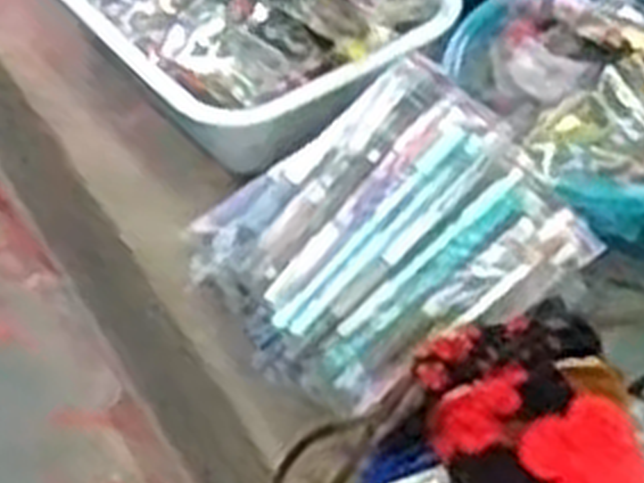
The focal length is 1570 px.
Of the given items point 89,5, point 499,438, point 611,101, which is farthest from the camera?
point 89,5

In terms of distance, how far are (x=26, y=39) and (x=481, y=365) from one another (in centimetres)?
50.1

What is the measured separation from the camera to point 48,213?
125.7 cm

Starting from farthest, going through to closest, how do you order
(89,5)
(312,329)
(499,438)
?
(89,5)
(312,329)
(499,438)

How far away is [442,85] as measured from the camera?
2.728 feet

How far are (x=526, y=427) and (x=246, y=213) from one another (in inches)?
8.65

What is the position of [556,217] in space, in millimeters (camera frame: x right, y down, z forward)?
(126, -13, 843)

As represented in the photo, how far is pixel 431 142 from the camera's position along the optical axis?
0.821 meters

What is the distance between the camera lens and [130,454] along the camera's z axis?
3.599 feet

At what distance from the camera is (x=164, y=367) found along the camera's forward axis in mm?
1110

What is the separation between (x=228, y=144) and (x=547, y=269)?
0.241 meters

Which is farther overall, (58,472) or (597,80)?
(58,472)

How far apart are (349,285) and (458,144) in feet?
0.308

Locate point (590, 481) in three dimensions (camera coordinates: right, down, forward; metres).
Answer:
(0.121, 0.108, 0.709)

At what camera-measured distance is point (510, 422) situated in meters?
0.736

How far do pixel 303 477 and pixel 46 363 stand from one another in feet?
1.350

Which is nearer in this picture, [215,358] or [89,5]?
[215,358]

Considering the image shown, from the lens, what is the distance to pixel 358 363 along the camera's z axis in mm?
819

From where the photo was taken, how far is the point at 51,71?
1.100m

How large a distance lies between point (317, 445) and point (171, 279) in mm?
169

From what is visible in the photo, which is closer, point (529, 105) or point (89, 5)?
point (529, 105)

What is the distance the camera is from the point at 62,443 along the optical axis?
115.4cm

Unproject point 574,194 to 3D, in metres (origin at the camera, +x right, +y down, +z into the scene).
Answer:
(0.145, -0.027, 0.896)
